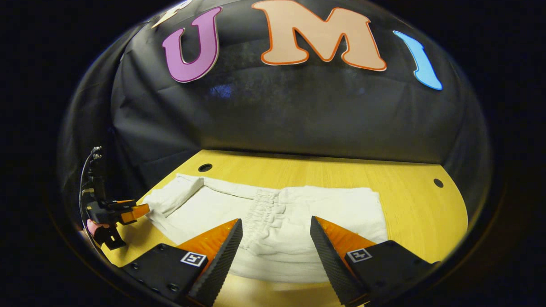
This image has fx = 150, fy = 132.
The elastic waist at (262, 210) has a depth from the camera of 0.254 metres.
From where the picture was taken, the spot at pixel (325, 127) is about 0.423 metres away.
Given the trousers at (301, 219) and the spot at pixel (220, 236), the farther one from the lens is the trousers at (301, 219).
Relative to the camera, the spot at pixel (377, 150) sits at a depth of 0.411 metres.
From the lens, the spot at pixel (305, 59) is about 0.307 metres away.
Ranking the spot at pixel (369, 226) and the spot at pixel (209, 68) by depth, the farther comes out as the spot at pixel (209, 68).
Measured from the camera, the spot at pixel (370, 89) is 0.312 metres away.
